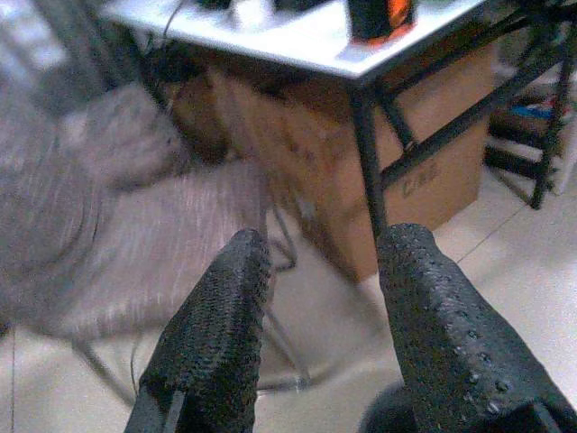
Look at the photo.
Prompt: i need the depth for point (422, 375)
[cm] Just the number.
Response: 6.9

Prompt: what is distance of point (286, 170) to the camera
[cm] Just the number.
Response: 96.8

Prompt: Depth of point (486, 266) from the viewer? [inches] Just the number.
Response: 37.9

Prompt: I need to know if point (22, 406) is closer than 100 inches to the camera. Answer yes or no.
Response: yes

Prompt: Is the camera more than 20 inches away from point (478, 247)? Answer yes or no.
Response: yes

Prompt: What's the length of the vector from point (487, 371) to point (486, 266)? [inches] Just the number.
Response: 40.8

